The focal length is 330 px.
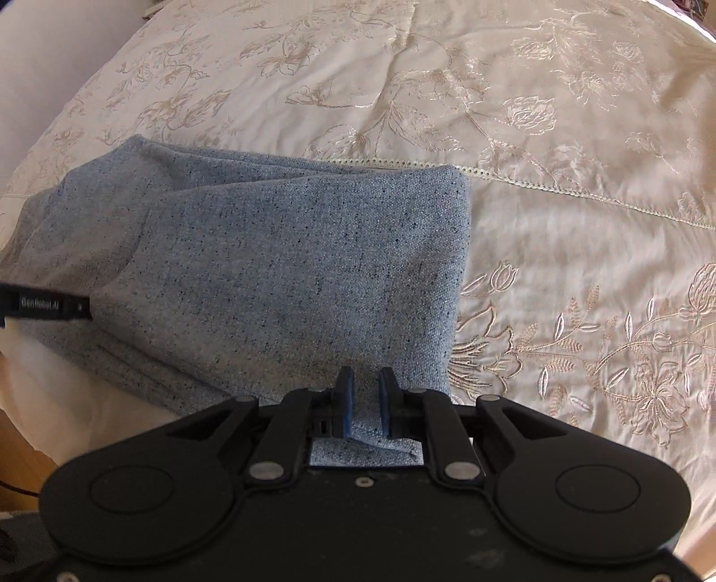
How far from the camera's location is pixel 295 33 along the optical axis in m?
0.315

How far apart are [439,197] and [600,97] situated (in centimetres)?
24.8

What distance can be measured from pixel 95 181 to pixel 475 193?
0.366 m

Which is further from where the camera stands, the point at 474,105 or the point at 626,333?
the point at 474,105

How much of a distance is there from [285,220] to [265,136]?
0.356ft

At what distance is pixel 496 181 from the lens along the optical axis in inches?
8.20

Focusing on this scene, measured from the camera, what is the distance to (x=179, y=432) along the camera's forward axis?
66 mm

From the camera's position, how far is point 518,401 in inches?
6.32

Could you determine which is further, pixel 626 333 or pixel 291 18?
pixel 291 18

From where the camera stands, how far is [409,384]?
0.465ft

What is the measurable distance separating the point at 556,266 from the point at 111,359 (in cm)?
30.9

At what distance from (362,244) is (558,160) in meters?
0.169

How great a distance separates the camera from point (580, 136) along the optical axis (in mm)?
217

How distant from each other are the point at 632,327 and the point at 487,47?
30.3 cm

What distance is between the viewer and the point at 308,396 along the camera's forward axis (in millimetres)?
91

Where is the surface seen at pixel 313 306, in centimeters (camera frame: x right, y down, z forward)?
(-2.9, 0.5, 17.9)

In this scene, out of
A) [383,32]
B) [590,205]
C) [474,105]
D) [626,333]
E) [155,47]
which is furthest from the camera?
[155,47]

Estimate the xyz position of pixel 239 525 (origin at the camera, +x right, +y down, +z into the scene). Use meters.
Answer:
(-0.021, 0.037, 0.042)

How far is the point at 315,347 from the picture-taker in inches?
6.62

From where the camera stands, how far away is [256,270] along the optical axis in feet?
0.629

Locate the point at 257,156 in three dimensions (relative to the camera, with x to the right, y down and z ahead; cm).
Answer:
(-8.3, -10.6, 22.8)

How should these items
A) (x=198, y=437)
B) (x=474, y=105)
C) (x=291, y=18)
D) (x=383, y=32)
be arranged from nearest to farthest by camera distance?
(x=198, y=437) < (x=474, y=105) < (x=383, y=32) < (x=291, y=18)
